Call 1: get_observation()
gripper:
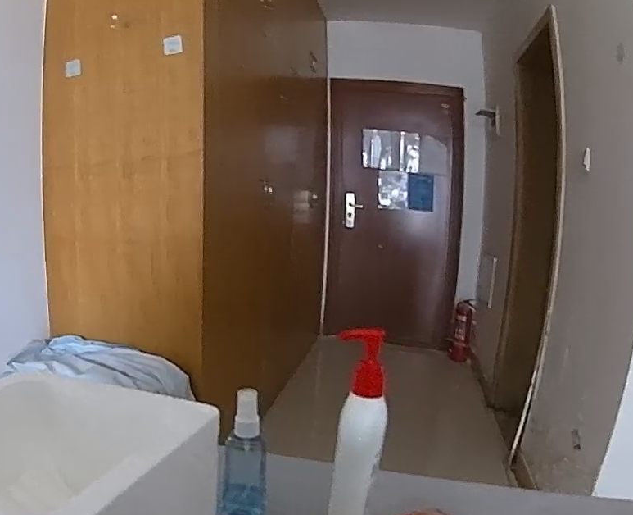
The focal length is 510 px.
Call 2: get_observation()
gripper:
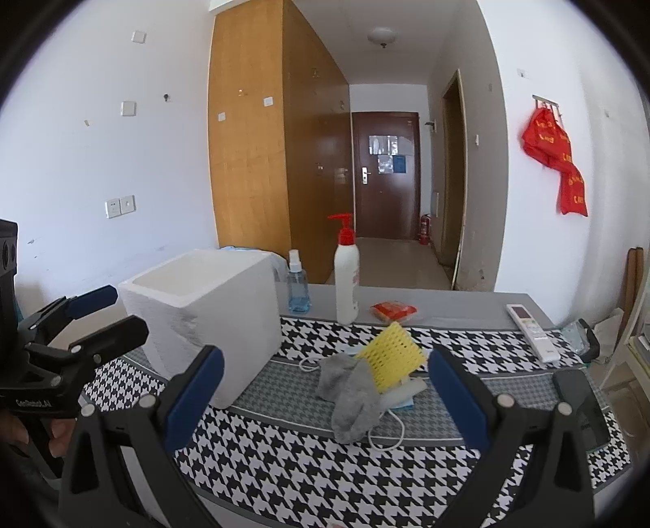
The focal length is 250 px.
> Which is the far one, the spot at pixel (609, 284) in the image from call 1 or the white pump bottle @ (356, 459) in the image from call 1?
the spot at pixel (609, 284) in the image from call 1
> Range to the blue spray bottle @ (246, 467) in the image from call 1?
43 cm
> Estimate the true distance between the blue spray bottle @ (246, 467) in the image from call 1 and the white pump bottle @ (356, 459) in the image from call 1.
11 cm
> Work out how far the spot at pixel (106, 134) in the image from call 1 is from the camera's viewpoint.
148 cm
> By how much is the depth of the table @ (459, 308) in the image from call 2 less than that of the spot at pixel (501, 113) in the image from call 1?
262 cm
